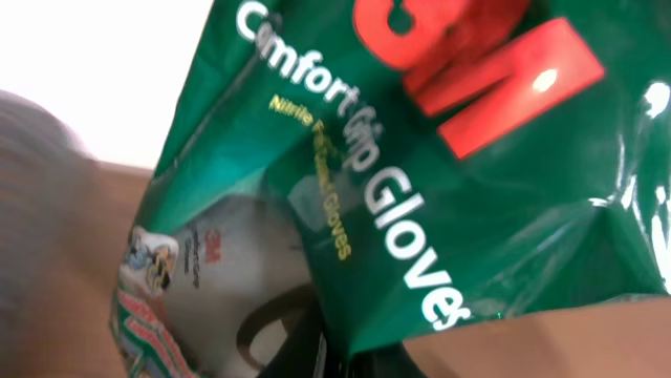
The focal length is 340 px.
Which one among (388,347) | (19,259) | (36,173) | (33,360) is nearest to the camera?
(388,347)

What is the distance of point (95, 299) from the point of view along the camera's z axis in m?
0.46

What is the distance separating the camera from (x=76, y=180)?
55.2 centimetres

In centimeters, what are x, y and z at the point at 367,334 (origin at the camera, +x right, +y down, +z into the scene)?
(0.6, 2.9, 6.9)

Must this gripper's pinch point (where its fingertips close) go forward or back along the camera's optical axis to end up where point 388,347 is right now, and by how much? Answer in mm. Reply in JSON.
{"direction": "back", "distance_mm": 32}

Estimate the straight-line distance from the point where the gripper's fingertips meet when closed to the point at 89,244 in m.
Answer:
0.56

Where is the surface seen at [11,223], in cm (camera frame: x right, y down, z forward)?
(-45.6, 4.7, 47.0)

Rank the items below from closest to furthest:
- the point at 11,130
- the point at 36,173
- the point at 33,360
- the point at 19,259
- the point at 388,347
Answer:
the point at 388,347, the point at 33,360, the point at 19,259, the point at 11,130, the point at 36,173

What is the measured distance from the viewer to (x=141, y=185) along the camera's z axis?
60.9 cm

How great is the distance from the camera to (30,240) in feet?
1.54

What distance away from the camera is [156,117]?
0.52 m

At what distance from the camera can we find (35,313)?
1.377ft

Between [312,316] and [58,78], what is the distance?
0.55 meters

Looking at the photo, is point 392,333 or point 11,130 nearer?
point 392,333

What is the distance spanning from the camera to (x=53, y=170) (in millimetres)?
540

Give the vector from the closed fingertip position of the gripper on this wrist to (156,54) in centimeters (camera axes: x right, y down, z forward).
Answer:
(-24.4, -21.6, 36.1)

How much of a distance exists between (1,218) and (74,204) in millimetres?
83

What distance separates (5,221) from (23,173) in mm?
86

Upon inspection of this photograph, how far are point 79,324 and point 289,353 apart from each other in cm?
51.4

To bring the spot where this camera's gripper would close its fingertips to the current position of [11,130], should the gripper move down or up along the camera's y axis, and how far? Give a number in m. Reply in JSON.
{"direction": "up", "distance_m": 0.118}

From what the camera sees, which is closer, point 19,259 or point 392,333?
point 392,333

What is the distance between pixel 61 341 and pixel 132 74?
1.161 ft

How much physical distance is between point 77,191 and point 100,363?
0.906 feet

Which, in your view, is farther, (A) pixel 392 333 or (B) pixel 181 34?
(B) pixel 181 34

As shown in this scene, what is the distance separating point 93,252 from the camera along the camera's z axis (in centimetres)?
50.0

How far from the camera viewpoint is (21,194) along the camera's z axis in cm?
49.8

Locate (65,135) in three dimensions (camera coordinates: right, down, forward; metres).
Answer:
(-0.414, -0.081, 0.511)
